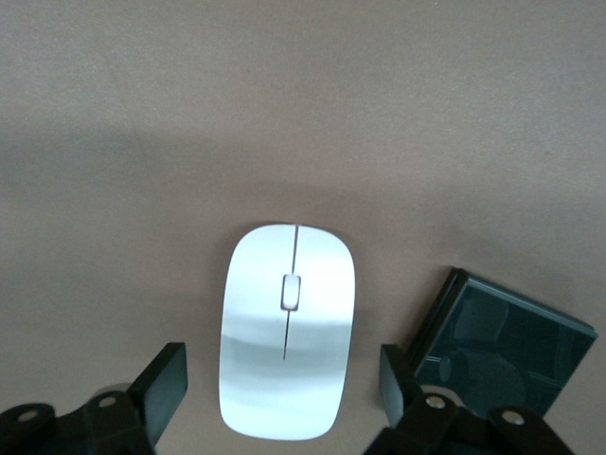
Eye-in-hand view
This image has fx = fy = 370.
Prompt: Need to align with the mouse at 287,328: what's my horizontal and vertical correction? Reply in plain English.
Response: Adjust 0.3 cm right and 2.3 cm up.

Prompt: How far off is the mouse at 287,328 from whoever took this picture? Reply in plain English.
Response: The depth is 15.3 cm.

